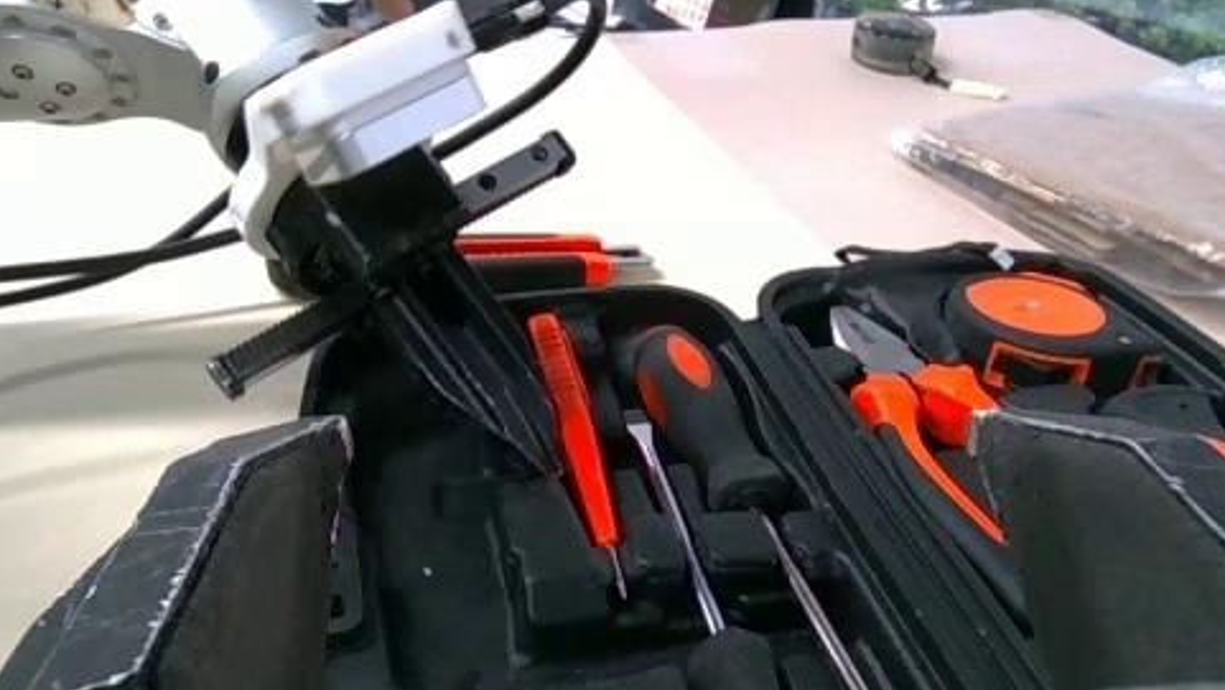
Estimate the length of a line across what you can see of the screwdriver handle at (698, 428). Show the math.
Actual size ≈ 2.3 cm
Edges: (672, 444), (738, 405)
Size in the image = √((738 − 672)² + (444 − 405)²) = 77 px
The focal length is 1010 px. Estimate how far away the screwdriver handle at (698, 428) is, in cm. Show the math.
Depth = focal length × actual size ÷ size in the image = 1010 × 2.3 ÷ 77 = 30.2 cm
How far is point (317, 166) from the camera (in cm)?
24.8
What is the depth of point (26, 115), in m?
0.299
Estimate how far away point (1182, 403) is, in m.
0.306
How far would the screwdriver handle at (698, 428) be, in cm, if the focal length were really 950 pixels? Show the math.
Depth = focal length × actual size ÷ size in the image = 950 × 2.3 ÷ 77 = 28.4 cm
